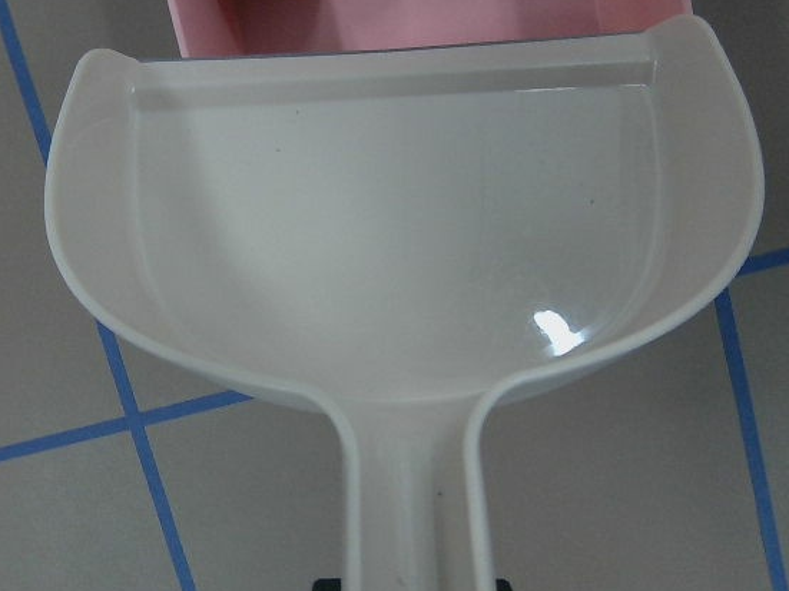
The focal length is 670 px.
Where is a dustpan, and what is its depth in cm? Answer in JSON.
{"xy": [394, 242], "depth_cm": 23.7}
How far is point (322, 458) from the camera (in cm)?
45.3
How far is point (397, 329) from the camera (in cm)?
22.6
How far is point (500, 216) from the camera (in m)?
0.240
